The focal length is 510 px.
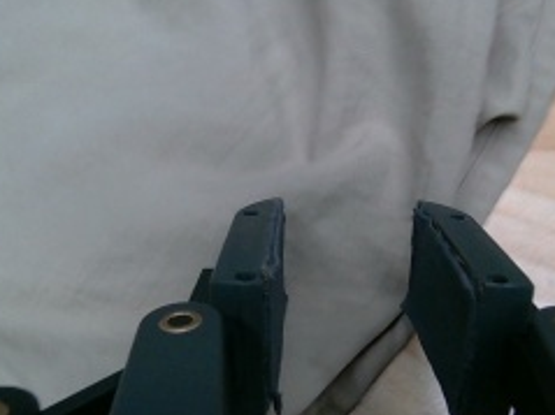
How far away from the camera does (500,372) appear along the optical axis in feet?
0.234

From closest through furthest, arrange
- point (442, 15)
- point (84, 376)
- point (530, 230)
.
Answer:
point (84, 376), point (530, 230), point (442, 15)

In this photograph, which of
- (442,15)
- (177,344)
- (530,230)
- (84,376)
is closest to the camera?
(177,344)

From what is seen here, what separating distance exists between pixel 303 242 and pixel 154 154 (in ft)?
0.141

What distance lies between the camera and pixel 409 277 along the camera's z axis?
0.096m

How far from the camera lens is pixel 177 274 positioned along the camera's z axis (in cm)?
10.0

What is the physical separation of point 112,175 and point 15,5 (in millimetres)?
83

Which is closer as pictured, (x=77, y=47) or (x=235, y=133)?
(x=235, y=133)

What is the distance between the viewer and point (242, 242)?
0.084 meters

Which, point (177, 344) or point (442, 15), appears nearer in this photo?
point (177, 344)

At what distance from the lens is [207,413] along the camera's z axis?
52 mm

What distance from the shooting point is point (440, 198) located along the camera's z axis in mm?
109

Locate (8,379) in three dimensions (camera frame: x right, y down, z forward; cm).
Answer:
(-4.8, 3.1, 9.1)

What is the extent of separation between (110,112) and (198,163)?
0.095ft

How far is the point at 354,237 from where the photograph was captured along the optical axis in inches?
3.96

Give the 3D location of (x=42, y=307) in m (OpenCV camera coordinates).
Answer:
(-0.044, 0.019, 0.098)

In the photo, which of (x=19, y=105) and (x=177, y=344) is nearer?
(x=177, y=344)

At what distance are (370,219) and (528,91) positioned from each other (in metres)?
0.074

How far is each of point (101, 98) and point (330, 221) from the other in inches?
2.75

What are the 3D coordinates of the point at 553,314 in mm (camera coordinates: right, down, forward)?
(39, 15, 68)

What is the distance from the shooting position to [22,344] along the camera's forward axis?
94 mm

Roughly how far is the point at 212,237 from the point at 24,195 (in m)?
0.043

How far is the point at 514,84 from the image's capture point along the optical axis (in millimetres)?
136
